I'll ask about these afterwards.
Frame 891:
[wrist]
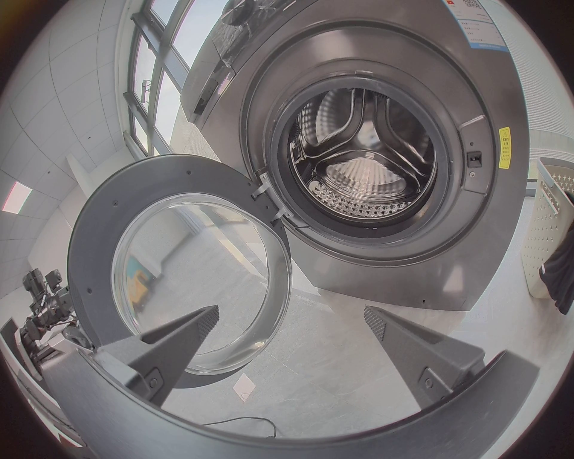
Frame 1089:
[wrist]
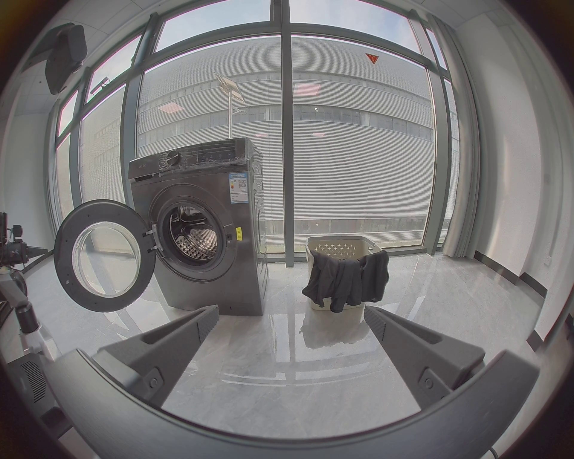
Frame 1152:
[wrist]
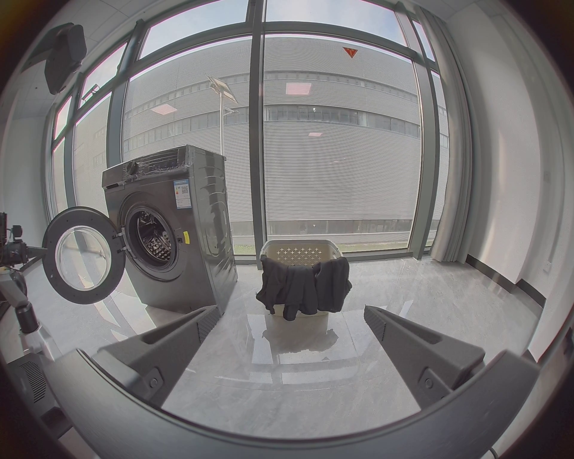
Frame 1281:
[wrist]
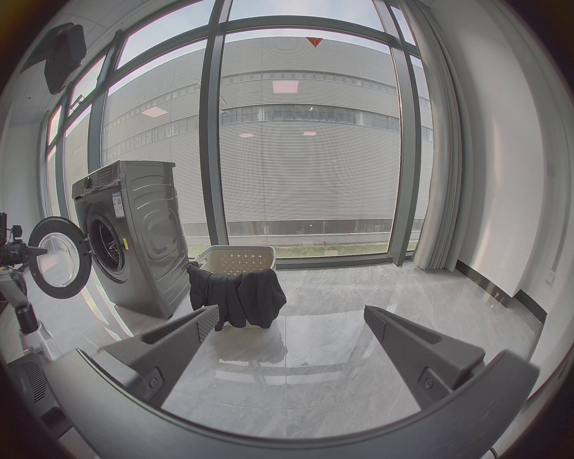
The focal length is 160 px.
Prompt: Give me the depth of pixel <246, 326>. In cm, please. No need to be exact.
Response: Roughly 68 cm from the viewpoint.

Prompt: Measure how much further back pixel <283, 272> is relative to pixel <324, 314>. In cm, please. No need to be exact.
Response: That's about 40 cm.

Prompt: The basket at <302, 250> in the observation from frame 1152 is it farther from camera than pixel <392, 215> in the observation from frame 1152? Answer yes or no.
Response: No

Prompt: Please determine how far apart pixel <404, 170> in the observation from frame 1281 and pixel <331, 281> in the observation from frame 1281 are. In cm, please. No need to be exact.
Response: approx 103 cm

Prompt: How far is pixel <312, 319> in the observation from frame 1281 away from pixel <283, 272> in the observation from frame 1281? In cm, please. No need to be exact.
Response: Around 48 cm.

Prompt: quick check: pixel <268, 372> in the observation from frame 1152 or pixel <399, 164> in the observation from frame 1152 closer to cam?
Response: That's pixel <268, 372> in the observation from frame 1152.

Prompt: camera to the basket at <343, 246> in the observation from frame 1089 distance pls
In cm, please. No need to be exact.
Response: Depth: 90 cm.

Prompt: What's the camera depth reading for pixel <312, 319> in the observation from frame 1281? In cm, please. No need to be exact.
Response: I'd estimate 74 cm.

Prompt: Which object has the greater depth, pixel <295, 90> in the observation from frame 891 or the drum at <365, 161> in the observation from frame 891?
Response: The drum at <365, 161> in the observation from frame 891, by depth.

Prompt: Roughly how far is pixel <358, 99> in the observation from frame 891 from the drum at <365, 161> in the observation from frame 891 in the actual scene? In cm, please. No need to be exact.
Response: Around 19 cm.

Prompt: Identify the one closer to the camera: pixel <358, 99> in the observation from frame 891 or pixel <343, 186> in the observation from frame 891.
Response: Pixel <358, 99> in the observation from frame 891, by the look of it.

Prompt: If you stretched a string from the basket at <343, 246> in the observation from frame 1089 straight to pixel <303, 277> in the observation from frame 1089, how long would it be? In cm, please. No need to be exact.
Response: Close to 38 cm.

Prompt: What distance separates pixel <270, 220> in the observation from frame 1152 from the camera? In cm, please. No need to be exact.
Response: It's roughly 124 cm from the lens.

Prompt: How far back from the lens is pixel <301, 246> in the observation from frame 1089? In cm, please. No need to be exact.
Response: Pixel <301, 246> in the observation from frame 1089 sits about 134 cm away.

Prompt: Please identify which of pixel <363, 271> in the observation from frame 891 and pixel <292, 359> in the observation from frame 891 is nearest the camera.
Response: Looks like pixel <363, 271> in the observation from frame 891.

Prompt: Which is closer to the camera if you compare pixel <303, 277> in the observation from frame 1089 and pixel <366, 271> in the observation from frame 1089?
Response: Pixel <366, 271> in the observation from frame 1089.

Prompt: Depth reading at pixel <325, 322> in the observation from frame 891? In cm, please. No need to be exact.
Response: About 52 cm from the camera.

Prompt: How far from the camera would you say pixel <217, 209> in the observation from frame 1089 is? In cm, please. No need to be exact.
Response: Pixel <217, 209> in the observation from frame 1089 sits about 56 cm away.

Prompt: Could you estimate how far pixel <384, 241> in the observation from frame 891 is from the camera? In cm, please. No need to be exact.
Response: 29 cm from the camera.

